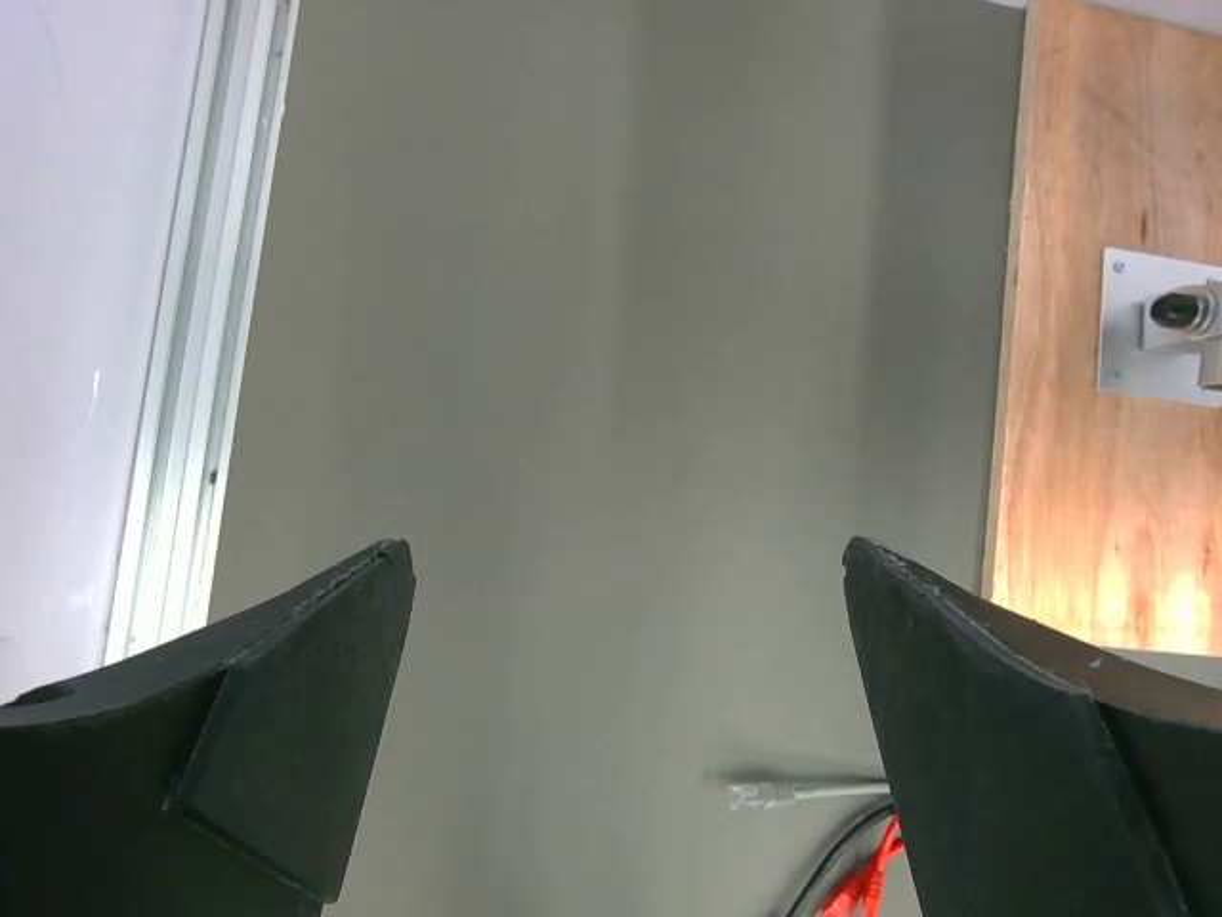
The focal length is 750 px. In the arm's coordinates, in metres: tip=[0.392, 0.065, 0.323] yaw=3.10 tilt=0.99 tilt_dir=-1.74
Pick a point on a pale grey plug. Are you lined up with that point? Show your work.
Pale grey plug: pixel (758, 791)
Spot straight below the gripper: (539, 543)
Offset right in the picture: about 0.138 m
Offset up in the picture: about -0.156 m
Picture right, in the arm's axes = (cos(yaw), sin(yaw)) = (cos(3.10), sin(3.10)) = (-0.999, 0.042)
Picture up, in the arm's axes = (-sin(yaw), cos(yaw)) = (-0.042, -0.999)
Move = offset right * picture right + offset up * picture up = 0.138 * (-0.999, 0.042) + (-0.156) * (-0.042, -0.999) = (-0.131, 0.162) m
Goal = tip + move = (0.392, 0.065) + (-0.131, 0.162) = (0.261, 0.227) m
Length of the move = sqrt((-0.131)^2 + 0.162^2) = 0.208 m
Lined up (within 0.02 m)? 0.208 >= 0.02, so no
